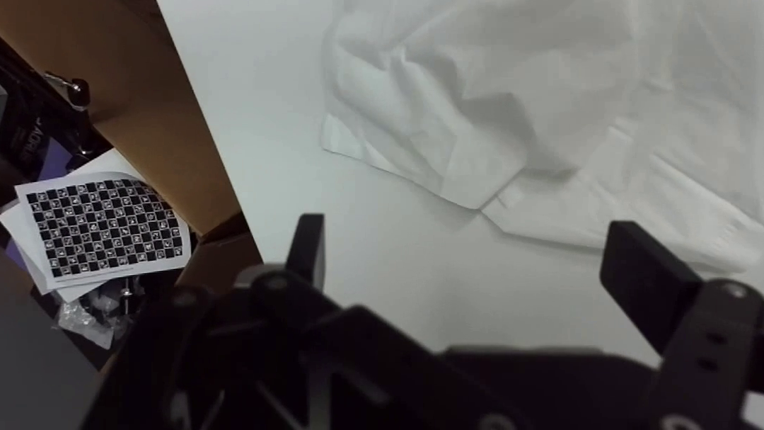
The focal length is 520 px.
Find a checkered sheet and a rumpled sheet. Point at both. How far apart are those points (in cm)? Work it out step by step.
Checkered sheet: pixel (105, 225), depth ≈ 98.5 cm
Rumpled sheet: pixel (550, 61), depth ≈ 32.3 cm
Gap in the image plane ≈ 63.4 cm
Depth gap = 98.5 − 32.3 = 66.2 cm
Straight-line distance = √(gap in the image plane² + depth gap²) = √(63.4² + 66.2²) = 91.7 cm
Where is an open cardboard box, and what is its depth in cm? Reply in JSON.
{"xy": [126, 83], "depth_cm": 101.4}
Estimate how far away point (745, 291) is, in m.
0.116
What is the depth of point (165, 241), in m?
0.988
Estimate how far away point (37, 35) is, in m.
0.982
